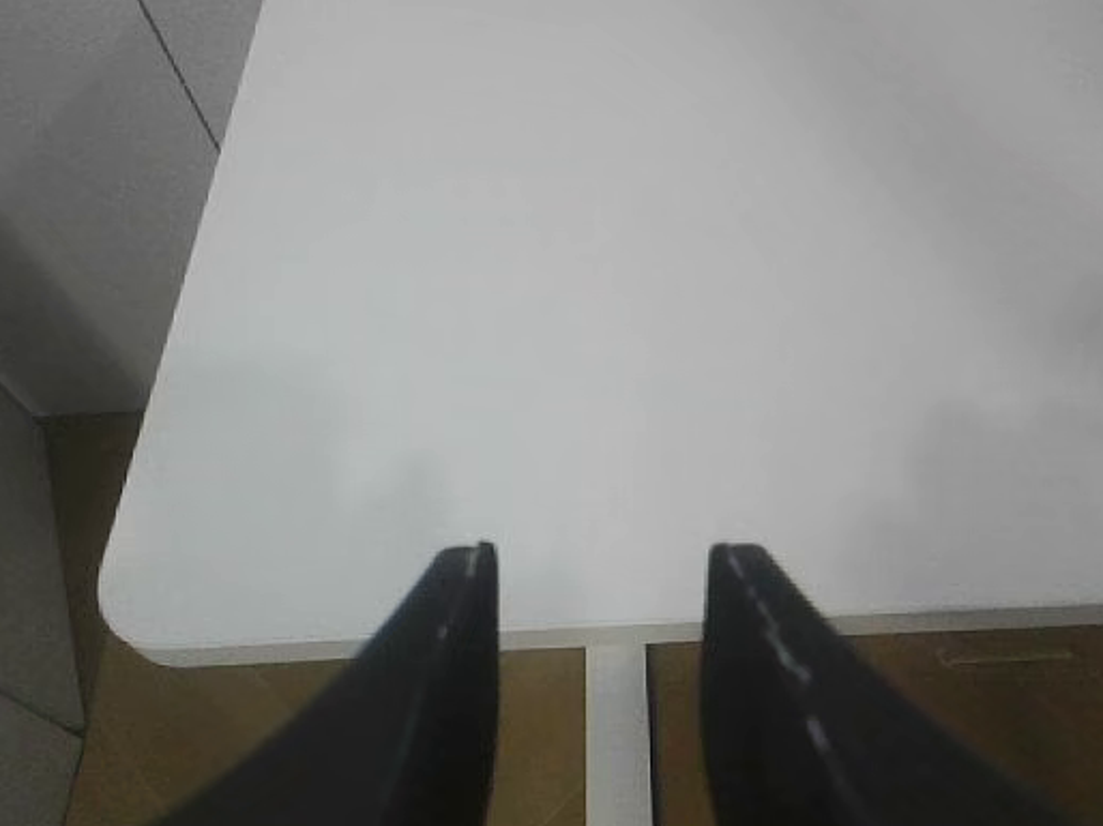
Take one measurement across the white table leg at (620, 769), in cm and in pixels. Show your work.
Actual span ≈ 5.1 cm
Edge pixels: (586, 769), (649, 769)
Apparent span = 649 - 586 = 63 px
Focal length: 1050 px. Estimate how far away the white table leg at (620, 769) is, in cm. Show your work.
Depth = focal length × actual span / apparent span = 1050 × 5.1 / 63 = 85.0 cm
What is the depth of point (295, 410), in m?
0.40
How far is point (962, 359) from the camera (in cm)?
38.1
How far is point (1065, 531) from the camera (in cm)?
33.9
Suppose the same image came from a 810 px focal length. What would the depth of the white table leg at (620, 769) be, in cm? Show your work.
Depth = focal length × actual span / apparent span = 810 × 5.1 / 63 = 65.6 cm
